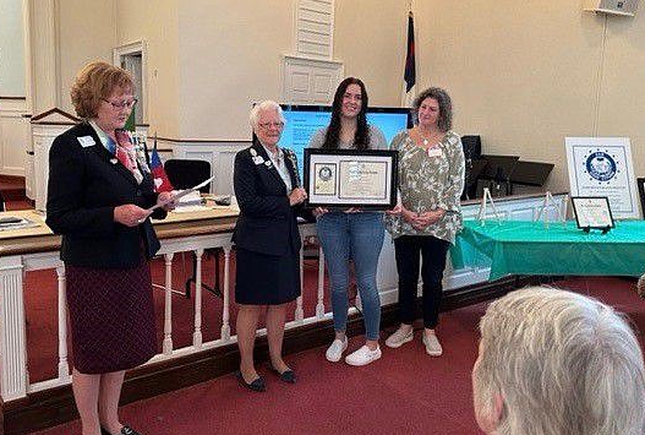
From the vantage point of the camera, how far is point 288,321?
12.0 ft

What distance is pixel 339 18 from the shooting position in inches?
291

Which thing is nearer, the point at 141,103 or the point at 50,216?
the point at 50,216

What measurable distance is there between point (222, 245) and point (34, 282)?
7.30 ft

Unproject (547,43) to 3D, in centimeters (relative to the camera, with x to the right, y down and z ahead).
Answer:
(237, -183, 640)

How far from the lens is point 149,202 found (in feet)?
7.59

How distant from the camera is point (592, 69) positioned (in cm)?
607

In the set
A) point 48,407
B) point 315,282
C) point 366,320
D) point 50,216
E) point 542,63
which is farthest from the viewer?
point 542,63

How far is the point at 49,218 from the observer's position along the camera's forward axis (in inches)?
81.6

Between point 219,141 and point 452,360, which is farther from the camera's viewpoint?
point 219,141

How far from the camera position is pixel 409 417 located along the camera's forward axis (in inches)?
110

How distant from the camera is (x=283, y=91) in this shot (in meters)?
6.96

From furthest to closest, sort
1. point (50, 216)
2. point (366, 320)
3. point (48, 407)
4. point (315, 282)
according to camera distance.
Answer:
point (315, 282)
point (366, 320)
point (48, 407)
point (50, 216)

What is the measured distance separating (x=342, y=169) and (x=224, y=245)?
72 cm

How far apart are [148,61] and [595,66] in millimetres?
4746

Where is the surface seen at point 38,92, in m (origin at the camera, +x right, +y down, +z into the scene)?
(-3.45, -1.52, 7.28)

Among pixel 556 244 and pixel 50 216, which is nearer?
pixel 50 216

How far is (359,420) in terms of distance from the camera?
2.74 meters

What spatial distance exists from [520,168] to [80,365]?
5.42 meters

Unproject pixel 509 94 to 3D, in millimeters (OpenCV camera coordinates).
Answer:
(2094, -1368, 6780)

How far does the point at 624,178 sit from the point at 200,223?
3174 mm

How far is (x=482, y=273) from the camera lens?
4659 millimetres

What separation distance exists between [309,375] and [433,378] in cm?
68
